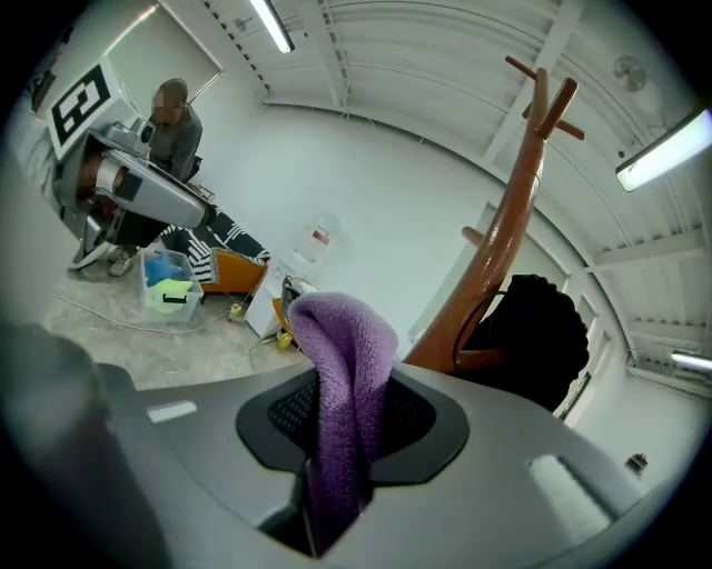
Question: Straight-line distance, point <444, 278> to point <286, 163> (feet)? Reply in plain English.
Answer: It comes to 7.3 ft.

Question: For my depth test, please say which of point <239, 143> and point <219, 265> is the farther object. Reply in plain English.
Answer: That's point <239, 143>.

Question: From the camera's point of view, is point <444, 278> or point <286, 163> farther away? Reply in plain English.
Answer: It would be point <286, 163>.

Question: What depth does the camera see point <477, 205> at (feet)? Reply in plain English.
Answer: 4.6 ft from the camera.

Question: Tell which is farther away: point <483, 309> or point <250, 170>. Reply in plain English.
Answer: Point <250, 170>, by depth.

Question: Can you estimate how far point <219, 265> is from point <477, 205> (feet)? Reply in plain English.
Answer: Straight line: 8.0 ft.

